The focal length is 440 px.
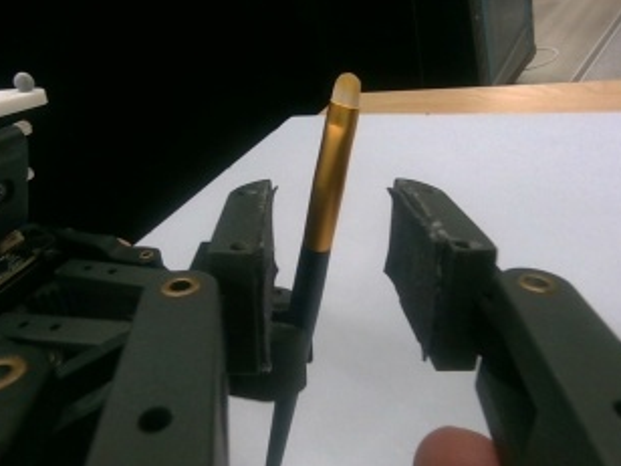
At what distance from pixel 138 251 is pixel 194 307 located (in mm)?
108

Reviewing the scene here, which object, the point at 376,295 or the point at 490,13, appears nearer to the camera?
the point at 376,295

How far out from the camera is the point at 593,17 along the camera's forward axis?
2.184 m

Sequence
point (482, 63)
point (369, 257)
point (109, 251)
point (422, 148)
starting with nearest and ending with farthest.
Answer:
point (109, 251), point (369, 257), point (422, 148), point (482, 63)

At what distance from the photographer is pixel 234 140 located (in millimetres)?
1307

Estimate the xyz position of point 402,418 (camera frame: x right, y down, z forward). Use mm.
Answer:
(46, 93, 221)

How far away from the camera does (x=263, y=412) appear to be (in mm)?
252

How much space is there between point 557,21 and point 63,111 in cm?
243.7

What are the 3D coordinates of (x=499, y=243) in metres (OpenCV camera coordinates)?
(0.123, 0.007, 0.289)

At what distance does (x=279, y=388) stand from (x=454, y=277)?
0.064 m

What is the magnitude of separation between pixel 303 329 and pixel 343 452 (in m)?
0.128

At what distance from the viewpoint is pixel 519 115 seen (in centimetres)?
39.7

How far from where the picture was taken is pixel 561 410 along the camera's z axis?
0.053 metres

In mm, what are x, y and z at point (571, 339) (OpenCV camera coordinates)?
(36, 15, 61)

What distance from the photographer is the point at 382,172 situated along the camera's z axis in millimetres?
403

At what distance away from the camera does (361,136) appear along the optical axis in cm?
46.9

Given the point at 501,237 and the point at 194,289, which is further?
the point at 501,237

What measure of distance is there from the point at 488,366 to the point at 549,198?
0.265 metres

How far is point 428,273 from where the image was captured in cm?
8.4

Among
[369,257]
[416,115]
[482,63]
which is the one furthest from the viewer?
[482,63]

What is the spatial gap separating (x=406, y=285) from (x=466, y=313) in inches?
0.69

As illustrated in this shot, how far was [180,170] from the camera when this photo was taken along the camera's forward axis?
117.3 centimetres

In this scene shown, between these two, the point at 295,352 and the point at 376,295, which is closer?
the point at 295,352
